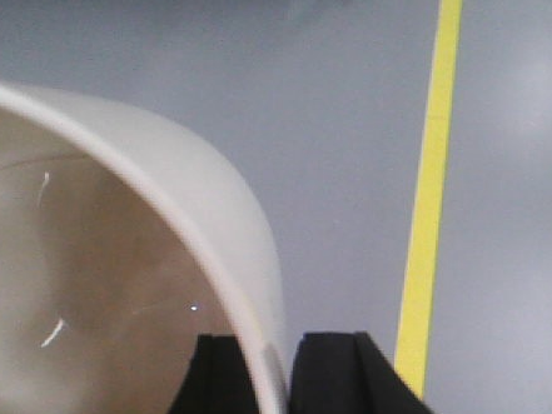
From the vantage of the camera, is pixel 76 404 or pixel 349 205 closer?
pixel 76 404

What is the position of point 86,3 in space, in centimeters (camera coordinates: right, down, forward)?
(-54.7, -59.2, 181.2)

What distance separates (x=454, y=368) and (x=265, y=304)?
116.0 centimetres

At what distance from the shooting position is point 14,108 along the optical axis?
0.341 ft

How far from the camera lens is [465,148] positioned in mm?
1423

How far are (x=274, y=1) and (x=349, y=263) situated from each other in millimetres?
844

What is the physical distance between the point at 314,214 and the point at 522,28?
79.9 cm

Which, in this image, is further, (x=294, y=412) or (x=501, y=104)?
(x=501, y=104)

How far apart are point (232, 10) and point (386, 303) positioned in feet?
3.156

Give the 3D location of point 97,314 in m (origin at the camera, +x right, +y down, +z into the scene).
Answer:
(-0.061, 0.037, 0.211)

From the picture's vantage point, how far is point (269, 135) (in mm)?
1484

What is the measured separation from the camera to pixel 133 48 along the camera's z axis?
1.675 m

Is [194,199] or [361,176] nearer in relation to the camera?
[194,199]

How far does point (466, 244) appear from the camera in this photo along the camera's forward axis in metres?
1.286

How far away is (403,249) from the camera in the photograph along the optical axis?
4.142 ft

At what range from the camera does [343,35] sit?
1639 millimetres

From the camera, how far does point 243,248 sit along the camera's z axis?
0.424ft

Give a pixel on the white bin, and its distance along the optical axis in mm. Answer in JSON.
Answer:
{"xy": [70, 305], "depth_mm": 213}
